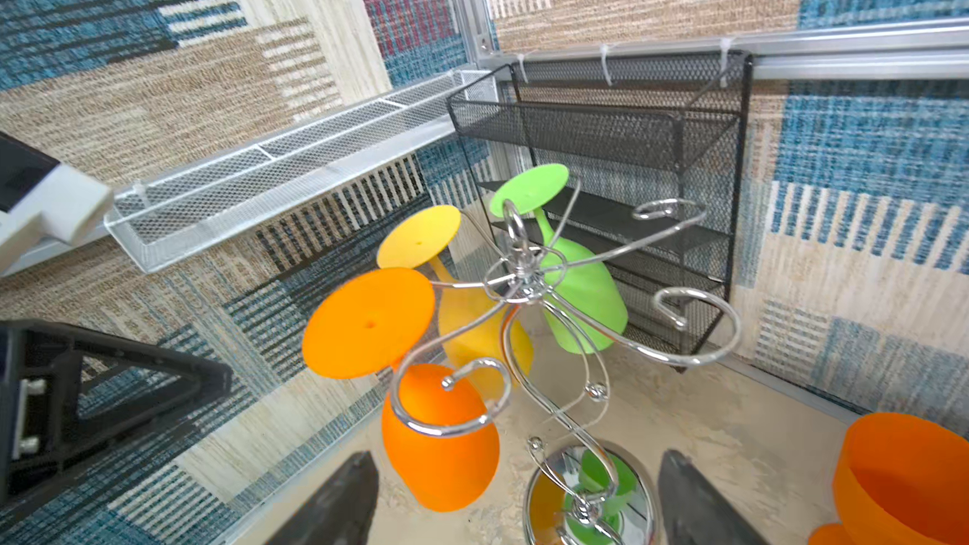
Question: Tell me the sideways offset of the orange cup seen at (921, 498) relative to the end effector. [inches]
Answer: right: 12.1 in

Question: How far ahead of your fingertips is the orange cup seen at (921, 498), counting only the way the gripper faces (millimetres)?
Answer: 119 mm

